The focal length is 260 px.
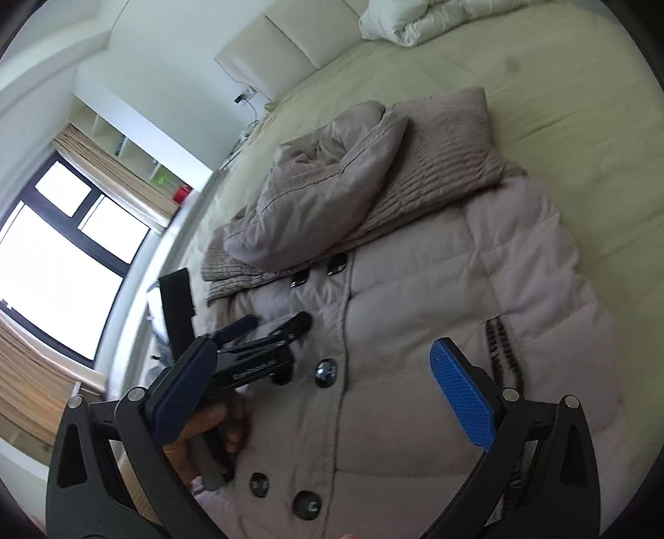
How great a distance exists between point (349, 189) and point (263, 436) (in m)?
0.292

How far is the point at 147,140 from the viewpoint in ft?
5.239

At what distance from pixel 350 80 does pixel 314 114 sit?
234 millimetres

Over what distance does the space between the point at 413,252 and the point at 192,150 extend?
2176 mm

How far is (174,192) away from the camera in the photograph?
2.178 meters

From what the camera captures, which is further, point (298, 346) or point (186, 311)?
point (298, 346)

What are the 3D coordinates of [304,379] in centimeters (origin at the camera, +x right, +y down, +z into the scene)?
(-2.8, 11.6, 25.5)

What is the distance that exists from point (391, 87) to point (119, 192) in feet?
8.373

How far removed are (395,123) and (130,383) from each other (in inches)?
62.03

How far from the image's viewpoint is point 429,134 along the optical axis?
9.85 inches

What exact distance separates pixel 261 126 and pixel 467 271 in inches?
60.58

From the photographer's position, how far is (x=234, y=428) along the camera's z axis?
24.8cm

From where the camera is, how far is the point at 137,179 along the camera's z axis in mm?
1904

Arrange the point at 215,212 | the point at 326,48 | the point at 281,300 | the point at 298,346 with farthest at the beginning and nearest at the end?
the point at 326,48 → the point at 215,212 → the point at 281,300 → the point at 298,346

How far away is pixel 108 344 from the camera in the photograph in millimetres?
1563

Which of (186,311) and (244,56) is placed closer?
(186,311)

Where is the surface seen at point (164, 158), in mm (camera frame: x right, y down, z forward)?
(-1465, -983, 1770)

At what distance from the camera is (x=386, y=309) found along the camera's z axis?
23.9 centimetres

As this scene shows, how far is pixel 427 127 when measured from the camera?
0.838 feet

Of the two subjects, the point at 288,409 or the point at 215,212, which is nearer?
the point at 288,409

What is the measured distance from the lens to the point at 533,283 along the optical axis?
0.502 feet

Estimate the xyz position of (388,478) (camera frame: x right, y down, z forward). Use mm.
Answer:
(46, 164, 150)

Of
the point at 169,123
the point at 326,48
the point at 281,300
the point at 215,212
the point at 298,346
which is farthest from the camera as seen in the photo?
the point at 169,123
